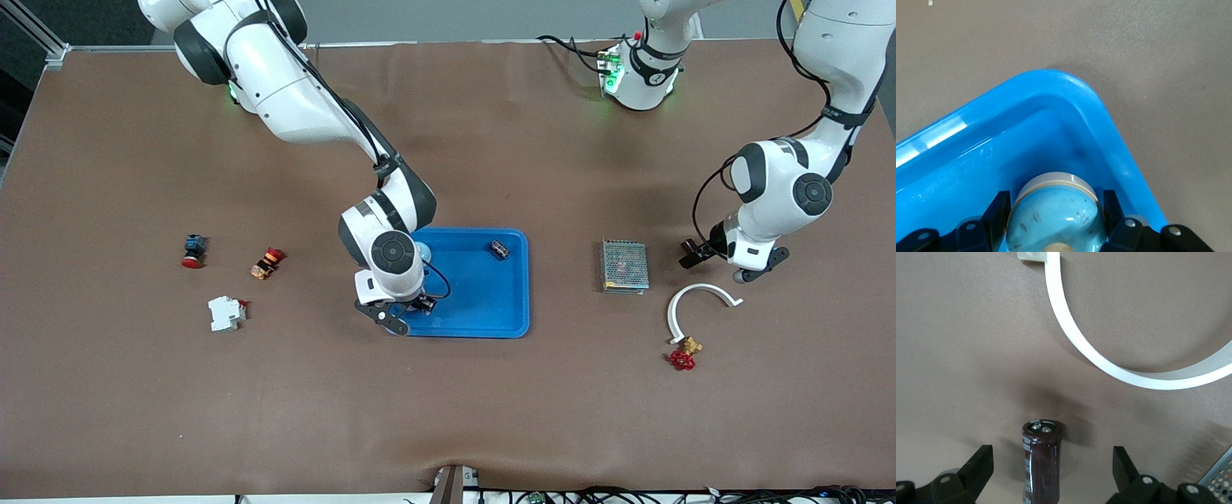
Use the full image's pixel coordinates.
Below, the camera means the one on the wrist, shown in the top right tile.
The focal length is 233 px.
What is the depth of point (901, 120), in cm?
15.7
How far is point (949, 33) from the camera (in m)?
0.151
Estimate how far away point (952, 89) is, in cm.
15.5
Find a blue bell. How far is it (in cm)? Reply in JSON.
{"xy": [1056, 216], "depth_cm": 12.4}
